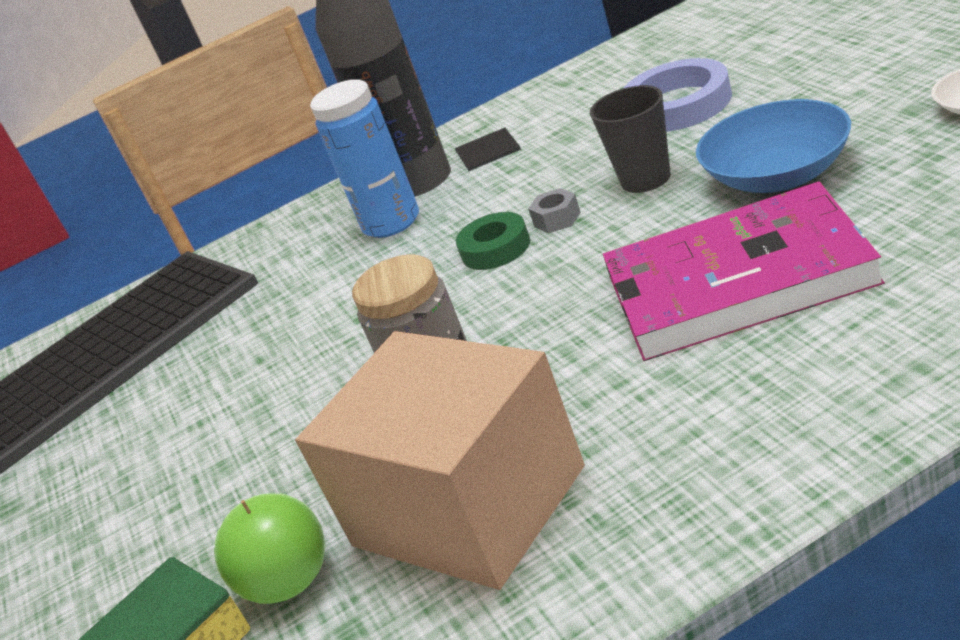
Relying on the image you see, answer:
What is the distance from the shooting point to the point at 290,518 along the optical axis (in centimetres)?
72.0

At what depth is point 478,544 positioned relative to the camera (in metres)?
0.671

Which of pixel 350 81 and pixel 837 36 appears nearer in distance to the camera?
pixel 350 81

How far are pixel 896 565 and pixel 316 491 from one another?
1.238 metres

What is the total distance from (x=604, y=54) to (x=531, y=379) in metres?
0.710

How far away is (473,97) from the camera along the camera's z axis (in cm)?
379.4

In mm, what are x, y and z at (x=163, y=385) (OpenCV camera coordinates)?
(-283, 59, 1017)

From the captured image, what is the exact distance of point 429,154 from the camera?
1.151m

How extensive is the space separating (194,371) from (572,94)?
1.692 ft

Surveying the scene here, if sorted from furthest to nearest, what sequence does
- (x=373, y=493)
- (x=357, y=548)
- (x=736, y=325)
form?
(x=736, y=325) > (x=357, y=548) > (x=373, y=493)

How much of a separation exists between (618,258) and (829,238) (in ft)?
0.533

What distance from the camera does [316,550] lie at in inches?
28.59

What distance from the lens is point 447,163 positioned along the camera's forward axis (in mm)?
1181

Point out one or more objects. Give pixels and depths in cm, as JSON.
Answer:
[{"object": "book", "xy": [740, 270], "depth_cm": 84.2}]

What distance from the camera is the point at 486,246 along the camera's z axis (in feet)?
3.274

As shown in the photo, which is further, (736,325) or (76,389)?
(76,389)

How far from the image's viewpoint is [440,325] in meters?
0.830

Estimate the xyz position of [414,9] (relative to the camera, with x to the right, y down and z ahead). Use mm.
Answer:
(-274, -1298, 4752)
